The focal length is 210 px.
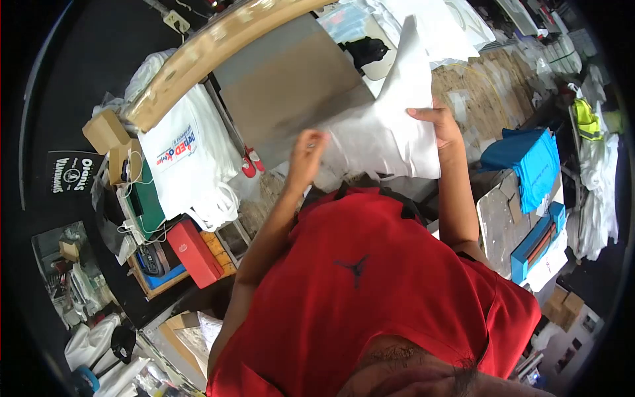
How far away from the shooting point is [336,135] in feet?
1.405

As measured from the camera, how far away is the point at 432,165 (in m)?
0.346

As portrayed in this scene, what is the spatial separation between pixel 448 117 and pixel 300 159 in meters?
0.285

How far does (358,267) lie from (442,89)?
1.663 metres

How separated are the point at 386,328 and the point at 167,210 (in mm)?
749

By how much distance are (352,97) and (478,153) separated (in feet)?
4.812

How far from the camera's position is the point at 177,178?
0.587 metres

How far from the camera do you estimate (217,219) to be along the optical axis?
0.668 metres

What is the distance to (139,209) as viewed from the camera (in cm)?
73.3

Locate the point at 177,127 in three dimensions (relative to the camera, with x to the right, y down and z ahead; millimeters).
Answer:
(-537, -256, 614)

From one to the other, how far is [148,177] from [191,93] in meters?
0.486

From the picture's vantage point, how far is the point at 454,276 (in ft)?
0.588

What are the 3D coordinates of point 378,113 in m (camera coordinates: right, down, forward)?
(0.101, -0.135, 0.315)

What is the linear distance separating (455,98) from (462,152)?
4.723 ft

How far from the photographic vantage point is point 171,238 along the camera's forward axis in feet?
3.166

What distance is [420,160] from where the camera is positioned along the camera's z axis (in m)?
0.353

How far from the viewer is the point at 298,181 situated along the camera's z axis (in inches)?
15.41

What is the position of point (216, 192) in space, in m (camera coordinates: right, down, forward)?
(-0.333, -0.005, 0.614)
